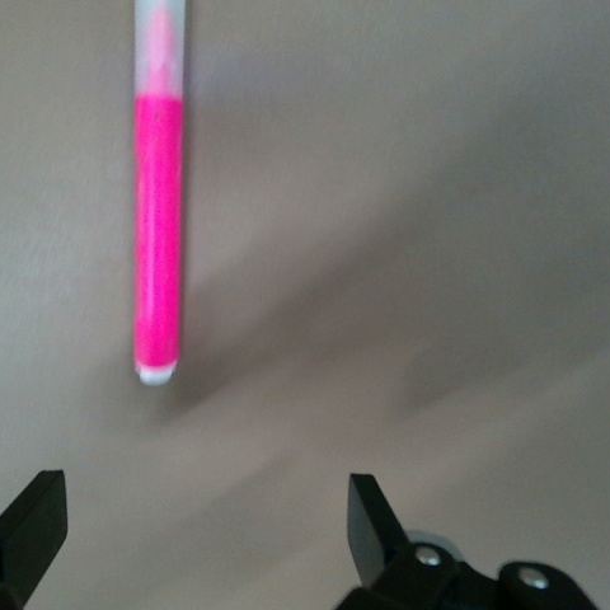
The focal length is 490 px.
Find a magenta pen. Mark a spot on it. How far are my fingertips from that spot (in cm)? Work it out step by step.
Where the fingertips would meet: pixel (212, 486), depth ≈ 16.4 cm
Magenta pen: pixel (158, 203), depth ≈ 16.7 cm
Forward = object depth - fingertip depth = 16.7 - 16.4 = 0.3 cm
Right of the fingertips ≈ -1.8 cm
Down from the fingertips ≈ -9.5 cm
Distance = √(forward² + right² + down²) = √(0.3² + (-1.8)² + (-9.5)²) = 9.7 cm
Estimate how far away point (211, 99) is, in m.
0.17
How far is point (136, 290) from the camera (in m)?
0.18
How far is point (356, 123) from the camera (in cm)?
16.9
